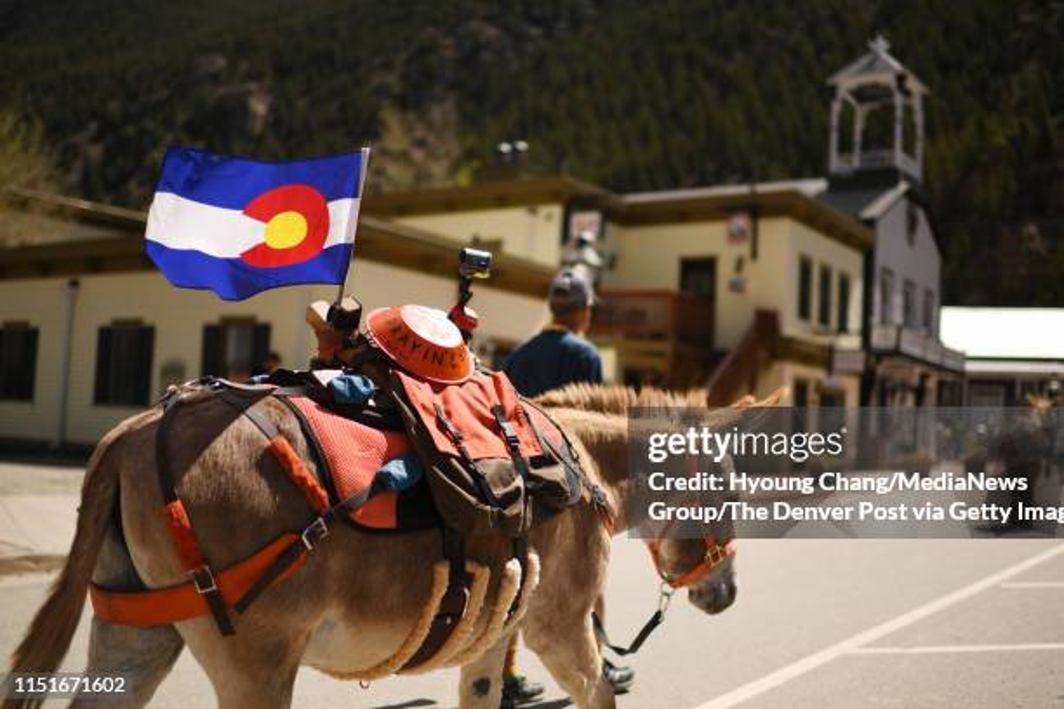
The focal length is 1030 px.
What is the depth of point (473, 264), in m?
4.41
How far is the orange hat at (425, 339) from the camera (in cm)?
376.6
